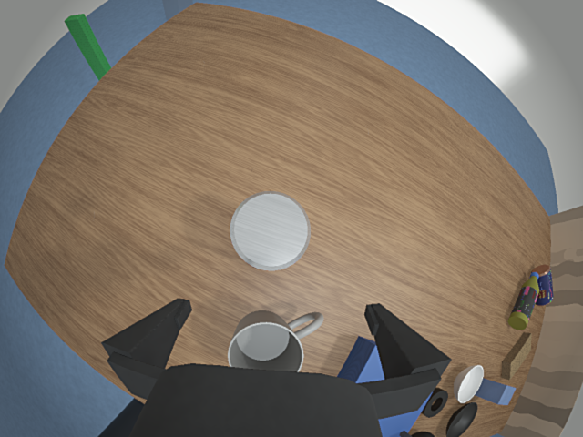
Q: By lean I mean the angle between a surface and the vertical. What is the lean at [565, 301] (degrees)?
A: 0
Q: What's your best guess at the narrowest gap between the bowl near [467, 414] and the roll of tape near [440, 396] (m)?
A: 0.062
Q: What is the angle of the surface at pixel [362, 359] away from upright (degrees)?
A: 1
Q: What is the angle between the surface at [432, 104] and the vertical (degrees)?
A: 90
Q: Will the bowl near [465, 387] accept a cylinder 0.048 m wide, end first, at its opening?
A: yep
